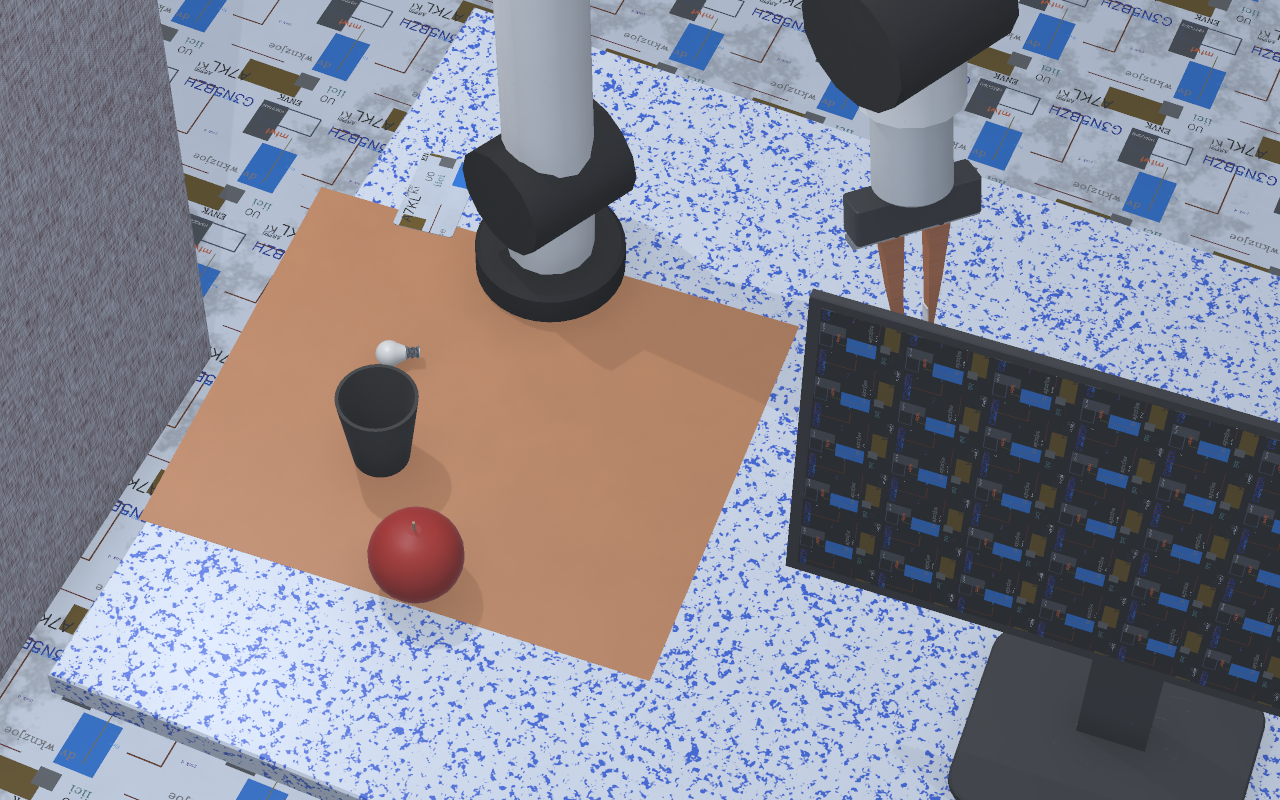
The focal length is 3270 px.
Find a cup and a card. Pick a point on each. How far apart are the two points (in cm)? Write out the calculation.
Cup: at (378, 417), depth ≈ 269.0 cm
Card: at (434, 196), depth ≈ 285.5 cm
Offset in the image plane ≈ 19.6 cm
Depth offset = 285.5 - 269.0 = 16.5 cm
Total distance = √(offset in the image plane² + depth offset²) = √(19.6² + 16.5²) = 25.6 cm
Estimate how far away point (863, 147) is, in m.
2.90
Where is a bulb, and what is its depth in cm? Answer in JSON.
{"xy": [395, 353], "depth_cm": 273.0}
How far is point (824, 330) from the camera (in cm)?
223.4
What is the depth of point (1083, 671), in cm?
256.5
